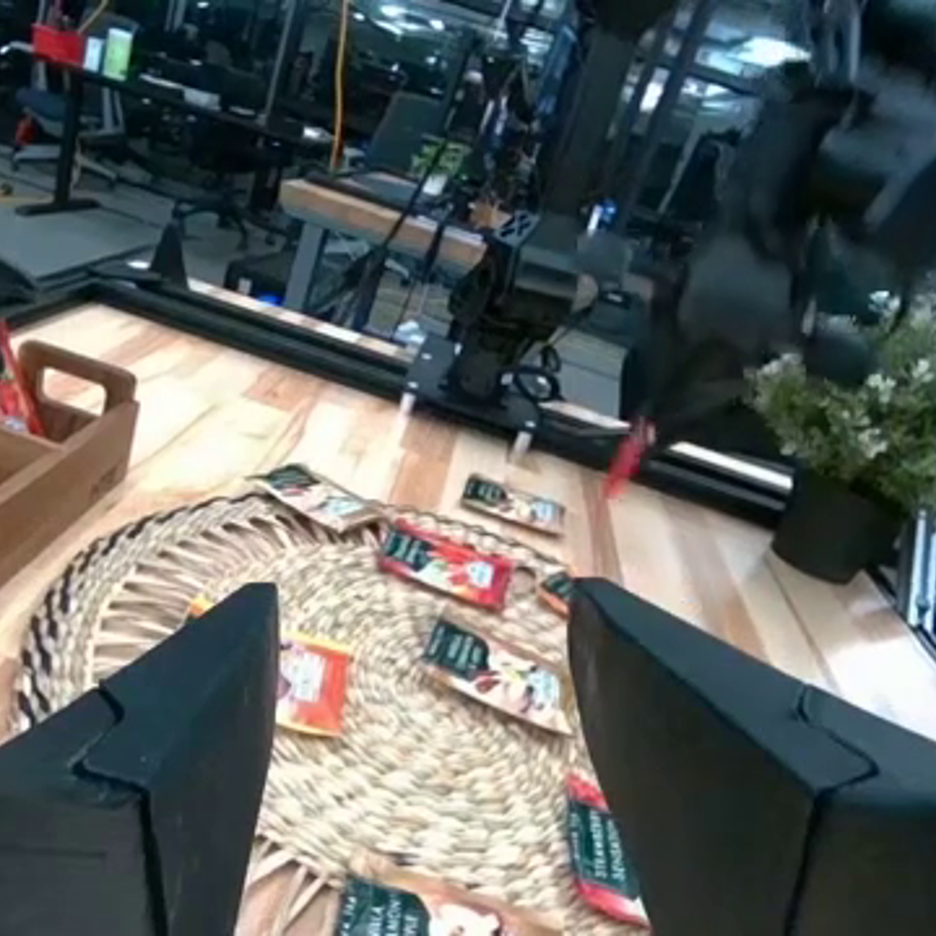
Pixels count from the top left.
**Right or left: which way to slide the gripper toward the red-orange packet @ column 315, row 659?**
From what I can see, left.

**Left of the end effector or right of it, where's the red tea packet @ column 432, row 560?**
right

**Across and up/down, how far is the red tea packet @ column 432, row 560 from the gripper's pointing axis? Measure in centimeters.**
It's 3.4 centimeters right and 15.8 centimeters down.

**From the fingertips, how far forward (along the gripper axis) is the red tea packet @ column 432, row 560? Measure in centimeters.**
Still 34.5 centimeters.

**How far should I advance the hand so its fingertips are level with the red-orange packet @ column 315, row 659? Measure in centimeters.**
Something like 22.7 centimeters.

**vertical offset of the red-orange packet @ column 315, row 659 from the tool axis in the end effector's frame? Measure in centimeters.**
It's 14.9 centimeters down in the gripper's frame.

